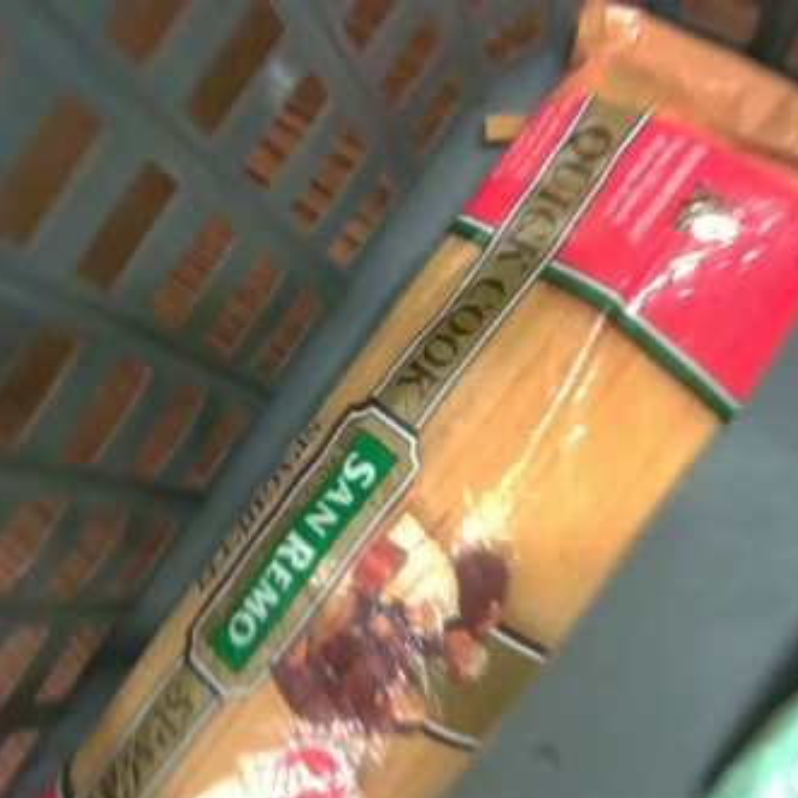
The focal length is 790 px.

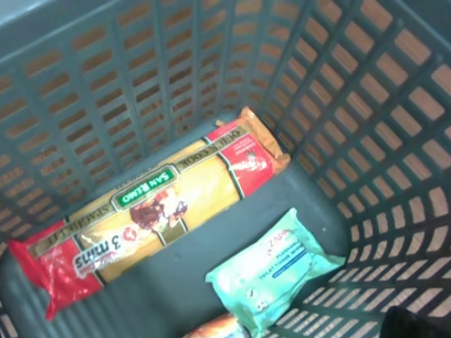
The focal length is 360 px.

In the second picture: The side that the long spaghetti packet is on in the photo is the left.
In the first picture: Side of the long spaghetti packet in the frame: right.
